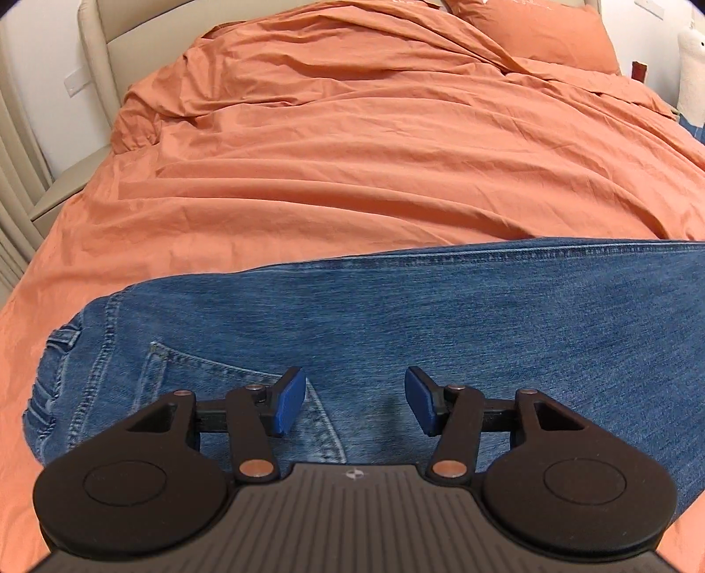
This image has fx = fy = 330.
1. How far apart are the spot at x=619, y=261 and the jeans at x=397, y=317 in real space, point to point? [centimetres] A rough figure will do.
23 cm
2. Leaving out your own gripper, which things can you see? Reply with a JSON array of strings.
["jeans", "bed", "bedding", "pillow", "headboard", "curtain", "bedside table"]
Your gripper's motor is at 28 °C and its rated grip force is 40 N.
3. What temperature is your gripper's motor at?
28 °C
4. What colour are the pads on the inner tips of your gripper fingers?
The pads on my gripper fingertips are blue.
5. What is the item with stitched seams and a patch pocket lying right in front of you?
It is a pair of jeans.
